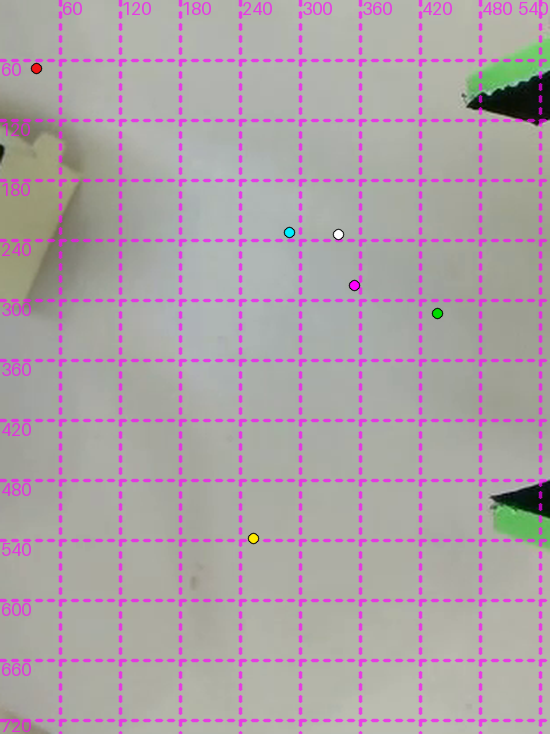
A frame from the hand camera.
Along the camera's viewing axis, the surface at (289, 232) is 33.8 centimeters out.
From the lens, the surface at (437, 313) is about 33.7 centimeters away.
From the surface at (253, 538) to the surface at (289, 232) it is 17.3 centimeters.
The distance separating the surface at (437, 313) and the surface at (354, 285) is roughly 4.8 centimeters.
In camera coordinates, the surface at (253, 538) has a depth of 36.1 centimeters.
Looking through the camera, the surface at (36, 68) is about 33.7 centimeters away.
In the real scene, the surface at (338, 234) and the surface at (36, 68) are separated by 20.8 centimeters, point to point.
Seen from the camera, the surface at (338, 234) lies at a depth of 33.6 centimeters.
